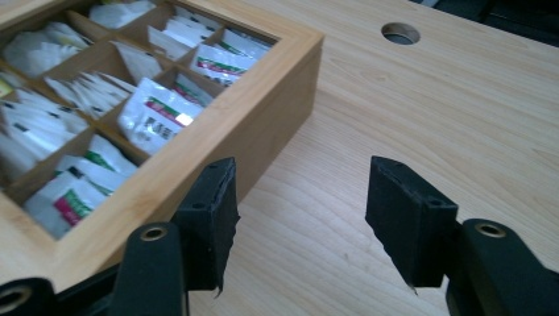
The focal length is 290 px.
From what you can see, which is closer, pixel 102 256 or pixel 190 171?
pixel 102 256

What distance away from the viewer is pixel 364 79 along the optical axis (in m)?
0.315

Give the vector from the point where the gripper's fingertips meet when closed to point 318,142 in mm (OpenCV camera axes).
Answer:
(28, -20, 153)

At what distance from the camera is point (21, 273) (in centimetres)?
11.7

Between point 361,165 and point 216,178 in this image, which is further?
point 361,165

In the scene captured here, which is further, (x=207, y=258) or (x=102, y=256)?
(x=102, y=256)

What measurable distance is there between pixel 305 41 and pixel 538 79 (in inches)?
11.60

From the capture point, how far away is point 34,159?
0.576ft

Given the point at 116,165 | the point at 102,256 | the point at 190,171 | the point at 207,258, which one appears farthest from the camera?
the point at 116,165

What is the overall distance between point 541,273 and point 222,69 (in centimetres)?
20.2

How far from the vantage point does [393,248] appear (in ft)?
0.275

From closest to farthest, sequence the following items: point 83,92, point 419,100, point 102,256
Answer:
point 102,256 → point 83,92 → point 419,100

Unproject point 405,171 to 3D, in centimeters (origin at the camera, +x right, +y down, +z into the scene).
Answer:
(3.8, 0.4, 8.6)

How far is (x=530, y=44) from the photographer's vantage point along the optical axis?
359 mm

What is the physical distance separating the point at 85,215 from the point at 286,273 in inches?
5.17

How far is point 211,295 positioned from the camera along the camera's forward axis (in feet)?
0.635

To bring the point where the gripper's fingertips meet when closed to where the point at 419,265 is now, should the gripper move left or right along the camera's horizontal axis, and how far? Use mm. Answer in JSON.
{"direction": "right", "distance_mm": 28}

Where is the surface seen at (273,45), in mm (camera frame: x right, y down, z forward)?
(-4, -87, 222)

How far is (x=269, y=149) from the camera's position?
231 mm

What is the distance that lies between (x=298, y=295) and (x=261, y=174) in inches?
3.84

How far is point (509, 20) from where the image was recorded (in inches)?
62.80

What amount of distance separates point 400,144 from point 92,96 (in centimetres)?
25.3

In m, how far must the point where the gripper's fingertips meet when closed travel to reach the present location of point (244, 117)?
0.070

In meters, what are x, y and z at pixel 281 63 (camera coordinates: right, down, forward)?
(0.002, -0.064, 0.195)

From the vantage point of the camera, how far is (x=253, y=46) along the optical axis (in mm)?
225

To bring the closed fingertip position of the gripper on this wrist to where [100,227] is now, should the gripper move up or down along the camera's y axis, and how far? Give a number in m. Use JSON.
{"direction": "down", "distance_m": 0.025}

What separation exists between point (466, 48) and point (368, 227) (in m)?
0.281
